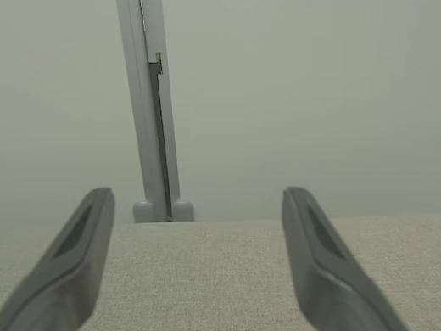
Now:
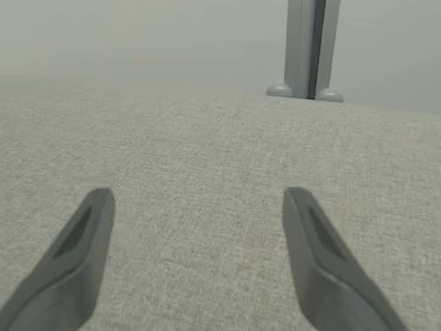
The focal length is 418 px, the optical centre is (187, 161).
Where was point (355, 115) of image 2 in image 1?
[174, 235]
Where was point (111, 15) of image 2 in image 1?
out of view
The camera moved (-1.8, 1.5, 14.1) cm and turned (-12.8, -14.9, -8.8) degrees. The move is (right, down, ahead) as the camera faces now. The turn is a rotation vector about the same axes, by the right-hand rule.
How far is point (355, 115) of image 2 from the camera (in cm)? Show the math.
Match in image 1: (174, 235)
Lens distortion: small
With the camera's turn undone = (174, 235) rotated by (12.8, 14.9, 8.8) degrees = (280, 147)
Parallax in x = 280 - 355 = -75 px
Pixels from centre = 280 - 187 = 93 px
Depth = (focal length · move right - pixels from centre · move ahead) / parallax = (418 · (-1.8) - 93 · 14.1) / (-75) = (-752.4 - 1311.3) / (-75) = -2063.7 / (-75) = 27.5 cm
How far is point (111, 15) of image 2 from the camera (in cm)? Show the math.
Match in image 1: out of view, so can't triangulate
Depth by eye ≈ 67.0 cm
